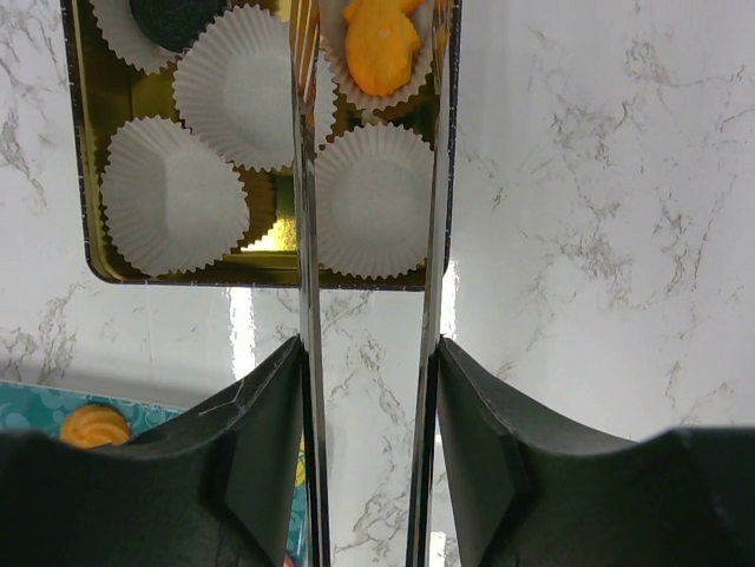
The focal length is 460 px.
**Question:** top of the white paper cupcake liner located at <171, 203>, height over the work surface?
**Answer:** 4.1 cm

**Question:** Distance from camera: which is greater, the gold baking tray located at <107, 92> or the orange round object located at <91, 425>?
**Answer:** the orange round object

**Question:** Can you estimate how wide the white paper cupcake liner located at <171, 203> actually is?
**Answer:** 6.6 cm

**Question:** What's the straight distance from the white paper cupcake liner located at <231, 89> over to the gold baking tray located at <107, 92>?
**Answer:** 5.8 cm

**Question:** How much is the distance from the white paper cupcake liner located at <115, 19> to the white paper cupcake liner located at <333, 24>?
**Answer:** 10.3 cm

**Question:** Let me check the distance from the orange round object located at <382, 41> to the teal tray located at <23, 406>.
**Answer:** 30.3 cm

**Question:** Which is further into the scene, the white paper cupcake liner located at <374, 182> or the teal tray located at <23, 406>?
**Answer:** the teal tray

